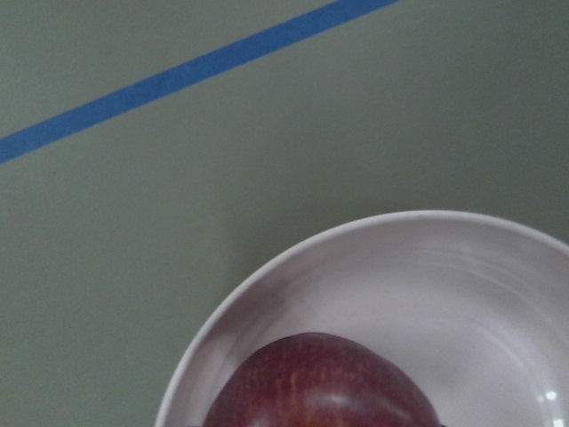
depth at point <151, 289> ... 17 cm
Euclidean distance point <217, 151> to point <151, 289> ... 6 cm
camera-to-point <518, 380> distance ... 16 cm
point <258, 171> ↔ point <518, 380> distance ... 13 cm
